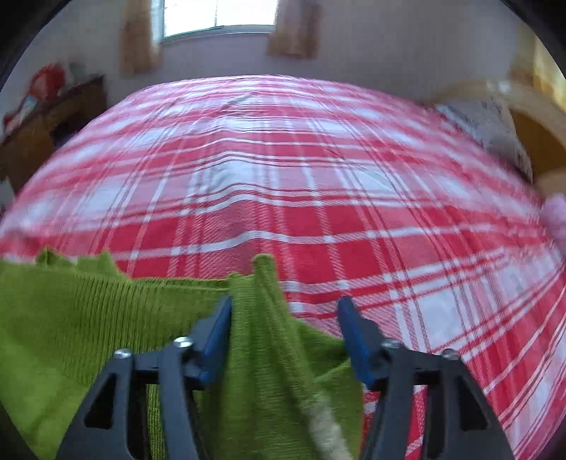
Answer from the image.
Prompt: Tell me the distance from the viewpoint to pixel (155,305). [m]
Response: 0.108 meters

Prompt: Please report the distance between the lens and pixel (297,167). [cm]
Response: 20.9 centimeters

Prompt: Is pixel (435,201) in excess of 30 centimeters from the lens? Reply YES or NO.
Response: NO

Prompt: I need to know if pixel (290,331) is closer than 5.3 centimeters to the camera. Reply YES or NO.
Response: NO

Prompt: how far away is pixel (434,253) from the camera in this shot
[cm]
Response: 15.2 centimeters

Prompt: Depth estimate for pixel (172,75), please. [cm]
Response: 119.4 centimeters

